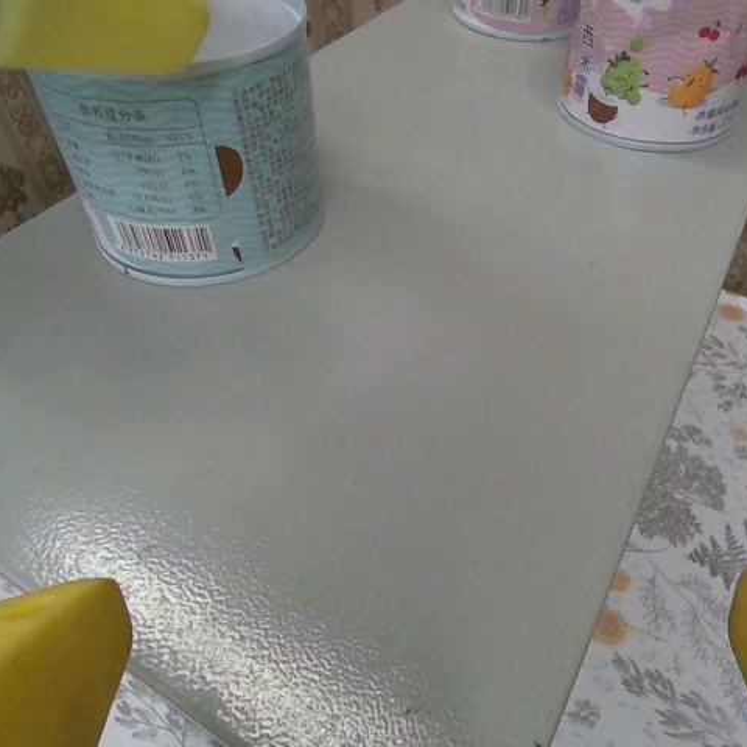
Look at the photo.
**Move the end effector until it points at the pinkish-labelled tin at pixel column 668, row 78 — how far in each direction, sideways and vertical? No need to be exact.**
Right 9 centimeters; up 8 centimeters.

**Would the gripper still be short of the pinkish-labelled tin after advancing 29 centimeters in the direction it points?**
No.

